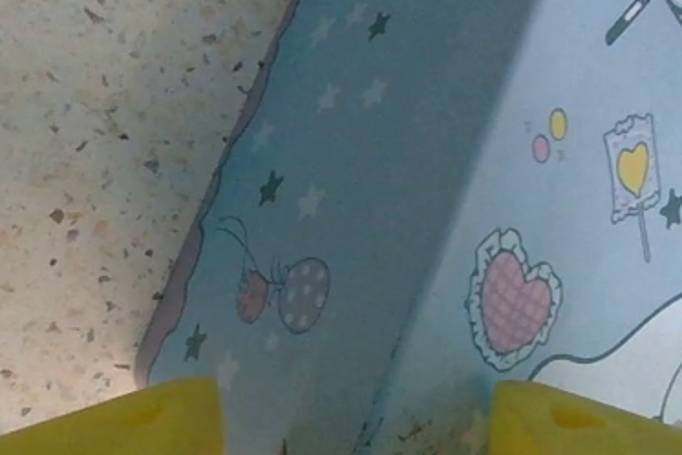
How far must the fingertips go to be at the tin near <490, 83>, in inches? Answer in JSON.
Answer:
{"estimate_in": 1.8}
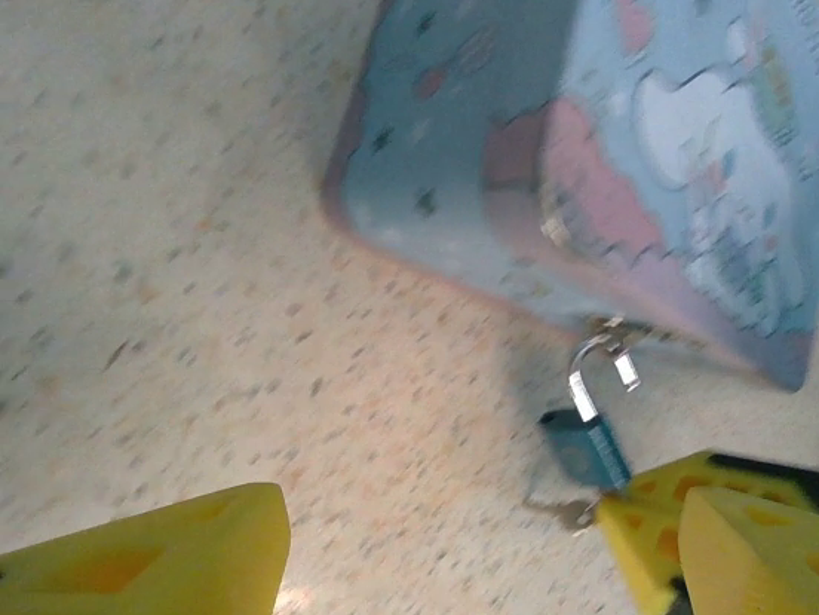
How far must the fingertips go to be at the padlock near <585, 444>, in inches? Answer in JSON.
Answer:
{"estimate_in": 3.6}
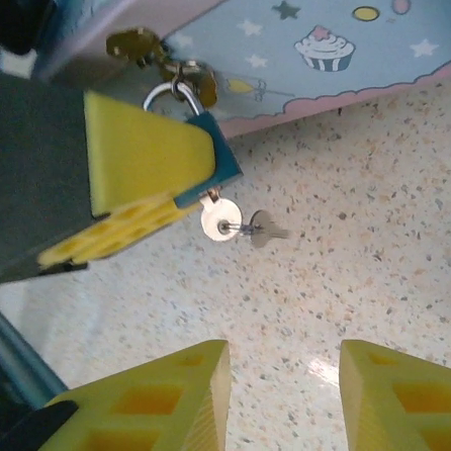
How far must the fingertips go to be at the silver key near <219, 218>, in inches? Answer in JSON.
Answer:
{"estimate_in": 2.2}
